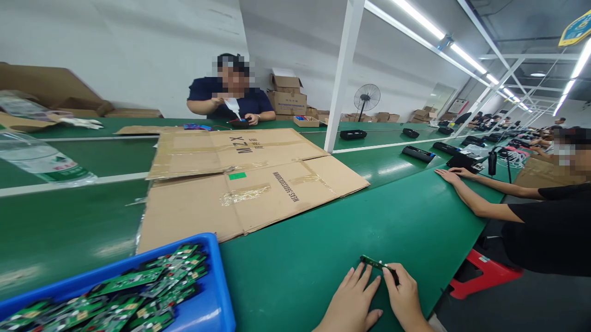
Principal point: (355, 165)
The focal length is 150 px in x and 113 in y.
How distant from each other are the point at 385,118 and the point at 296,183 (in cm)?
493.9

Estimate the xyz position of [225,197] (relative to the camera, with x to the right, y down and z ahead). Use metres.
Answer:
(-0.413, 0.135, 0.466)

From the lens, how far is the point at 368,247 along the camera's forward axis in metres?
0.40

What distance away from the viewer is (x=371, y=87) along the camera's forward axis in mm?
3044

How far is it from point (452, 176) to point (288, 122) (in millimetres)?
1368

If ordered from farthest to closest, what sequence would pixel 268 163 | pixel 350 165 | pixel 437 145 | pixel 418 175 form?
pixel 437 145 → pixel 418 175 → pixel 350 165 → pixel 268 163

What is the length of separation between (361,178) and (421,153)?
685 millimetres

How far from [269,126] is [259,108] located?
255 millimetres

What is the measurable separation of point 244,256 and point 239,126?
1.05 m

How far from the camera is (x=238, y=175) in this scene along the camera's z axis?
563 mm

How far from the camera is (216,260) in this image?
0.991ft

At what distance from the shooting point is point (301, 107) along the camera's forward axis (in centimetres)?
283.8

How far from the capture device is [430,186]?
78.1 cm

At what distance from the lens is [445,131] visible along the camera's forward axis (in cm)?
231.2

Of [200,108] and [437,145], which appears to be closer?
[200,108]

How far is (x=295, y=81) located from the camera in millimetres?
2447

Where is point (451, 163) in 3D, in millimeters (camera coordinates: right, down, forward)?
(724, -18, 1103)

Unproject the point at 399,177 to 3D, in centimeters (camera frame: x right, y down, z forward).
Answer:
(25.5, 9.0, 83.4)

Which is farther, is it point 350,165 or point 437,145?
point 437,145

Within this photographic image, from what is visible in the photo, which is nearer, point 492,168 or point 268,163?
point 268,163

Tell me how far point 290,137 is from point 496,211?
1138mm

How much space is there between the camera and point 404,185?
74.8cm

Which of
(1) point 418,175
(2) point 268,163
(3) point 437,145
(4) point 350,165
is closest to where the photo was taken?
(2) point 268,163
